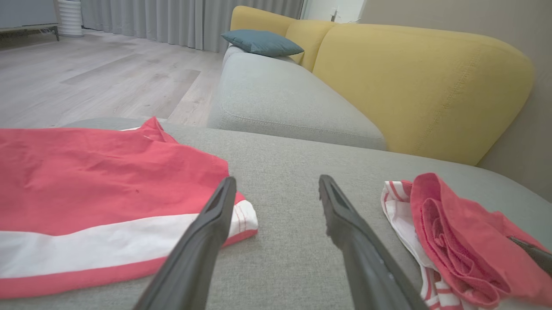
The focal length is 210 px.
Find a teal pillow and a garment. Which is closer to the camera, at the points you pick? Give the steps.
Teal pillow: pixel (263, 43), depth ≈ 146.9 cm
Garment: pixel (106, 190), depth ≈ 18.3 cm
Compare the depths: 18.3 < 146.9
Closer: garment
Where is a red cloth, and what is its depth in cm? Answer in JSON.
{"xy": [487, 268], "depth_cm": 15.5}
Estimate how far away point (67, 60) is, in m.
1.582
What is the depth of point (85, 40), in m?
2.231
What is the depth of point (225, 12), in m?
3.030
